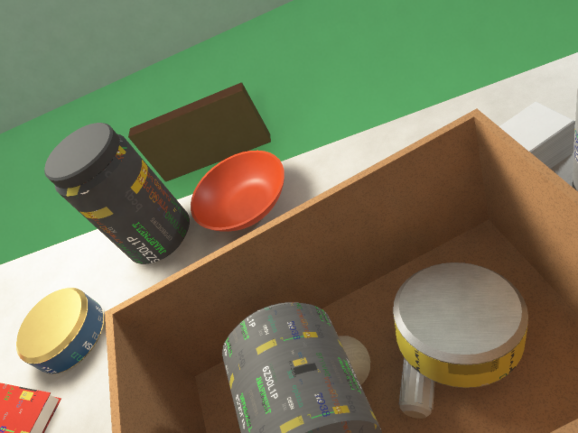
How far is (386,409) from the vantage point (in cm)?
35.5

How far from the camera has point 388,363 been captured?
376mm

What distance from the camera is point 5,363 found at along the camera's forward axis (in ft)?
1.774

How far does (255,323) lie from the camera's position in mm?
311

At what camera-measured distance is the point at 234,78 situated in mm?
2659

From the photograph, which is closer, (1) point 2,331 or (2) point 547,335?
(2) point 547,335

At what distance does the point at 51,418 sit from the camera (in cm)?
46.9

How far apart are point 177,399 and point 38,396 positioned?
0.182 m

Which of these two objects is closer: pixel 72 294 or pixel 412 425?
pixel 412 425

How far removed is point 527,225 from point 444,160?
0.074 meters

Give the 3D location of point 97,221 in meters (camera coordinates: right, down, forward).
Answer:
(-0.191, 0.005, 0.492)

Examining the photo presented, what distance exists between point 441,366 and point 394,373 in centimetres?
6.8

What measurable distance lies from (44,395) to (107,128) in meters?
0.261

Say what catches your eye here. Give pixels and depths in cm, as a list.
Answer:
- jar (117, 193): 47.2 cm
- bowl (237, 191): 56.6 cm
- can (461, 324): 31.6 cm

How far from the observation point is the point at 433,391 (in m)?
0.339

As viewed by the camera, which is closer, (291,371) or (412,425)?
(291,371)

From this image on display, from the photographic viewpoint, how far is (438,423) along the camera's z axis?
33.7cm

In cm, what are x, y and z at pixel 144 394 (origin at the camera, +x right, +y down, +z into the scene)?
(-9.8, 12.1, 33.6)
